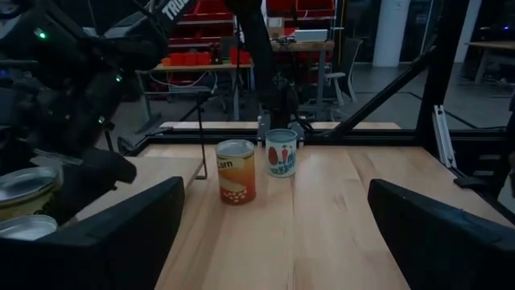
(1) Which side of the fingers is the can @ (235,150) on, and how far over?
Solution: left: 5.2 cm
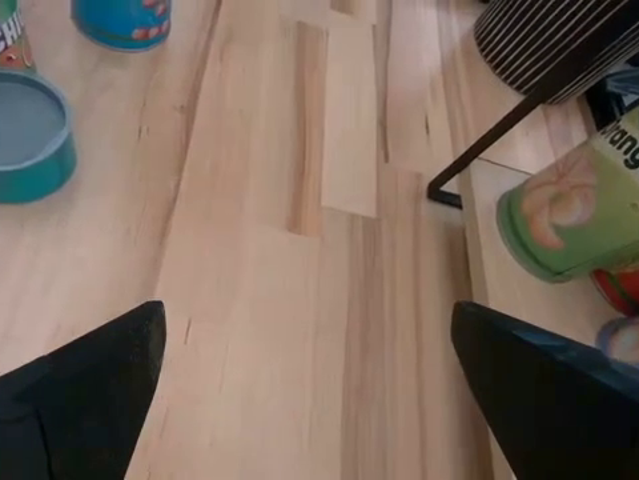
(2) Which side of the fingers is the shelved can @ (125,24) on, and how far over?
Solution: left: 10.9 cm
